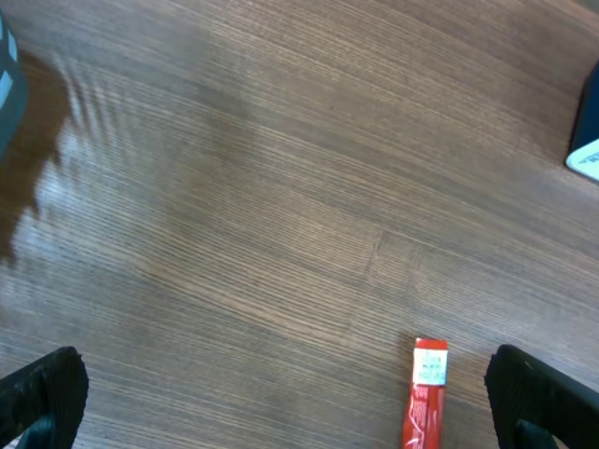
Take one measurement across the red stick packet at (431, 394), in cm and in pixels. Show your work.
Actual span ≈ 2.7 cm
Edge pixels: (409, 393), (443, 396)
Apparent span = √((443 − 409)² + (396 − 393)²) = 34 px
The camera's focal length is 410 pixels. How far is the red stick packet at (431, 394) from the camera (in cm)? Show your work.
Distance from the camera = focal length × actual span / apparent span = 410 × 2.7 / 34 = 32.6 cm
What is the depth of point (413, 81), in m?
0.341
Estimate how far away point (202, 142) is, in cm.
30.2
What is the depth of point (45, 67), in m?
0.288
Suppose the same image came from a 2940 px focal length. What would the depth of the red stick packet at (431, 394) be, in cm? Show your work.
Distance from the camera = focal length × actual span / apparent span = 2940 × 2.7 / 34 = 233.5 cm
